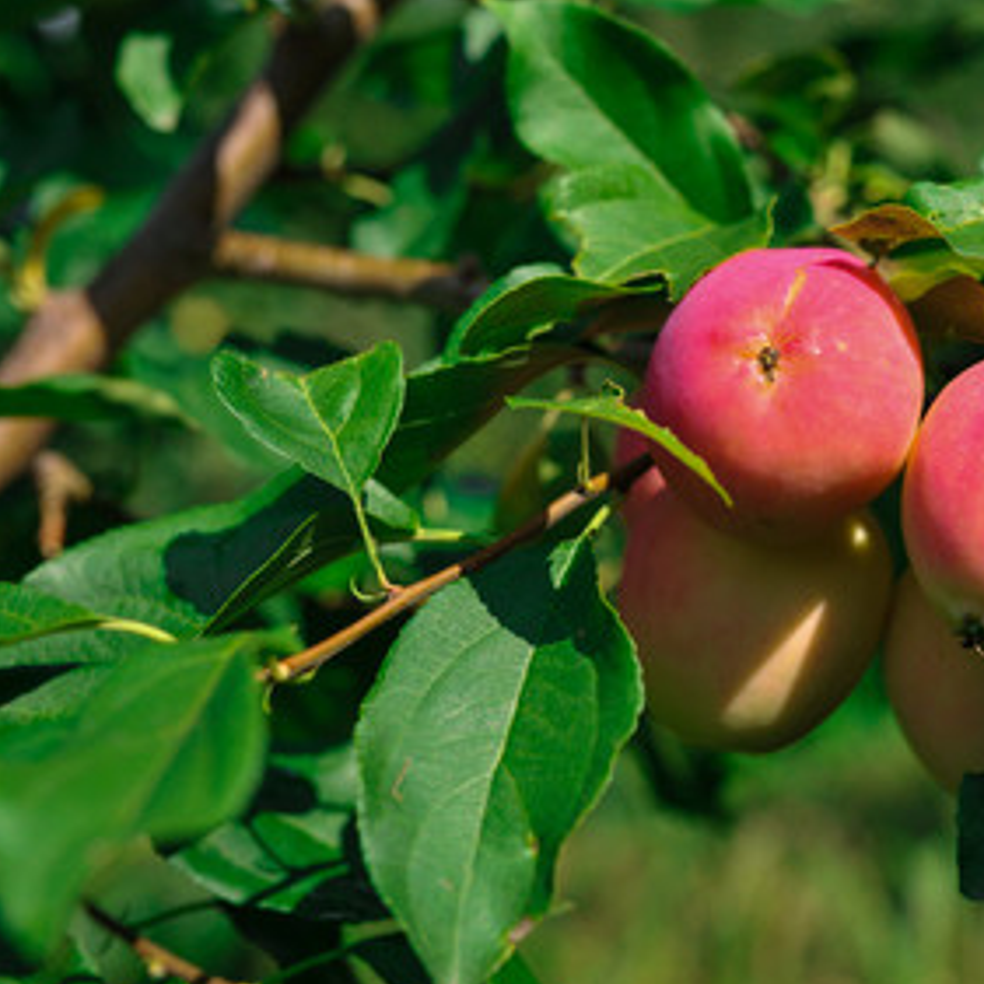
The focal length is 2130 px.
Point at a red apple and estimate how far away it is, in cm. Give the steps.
Pixel: (786, 390)
Opposite edges: (765, 534), (810, 250)
Size in the image = √((810 − 765)² + (534 − 250)²) = 288 px
True size ≈ 5.1 cm
Distance from the camera = focal length × true size ÷ size in the image = 2130 × 5.1 ÷ 288 = 37.7 cm
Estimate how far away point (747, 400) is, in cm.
37.1
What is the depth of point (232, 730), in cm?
31.3
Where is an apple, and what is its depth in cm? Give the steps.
Pixel: (747, 621)
Opposite edges: (618, 586), (873, 656)
Size in the image = √((873 − 618)² + (656 − 586)²) = 264 px
True size ≈ 5.0 cm
Distance from the camera = focal length × true size ÷ size in the image = 2130 × 5.0 ÷ 264 = 40.3 cm
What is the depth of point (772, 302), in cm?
37.8
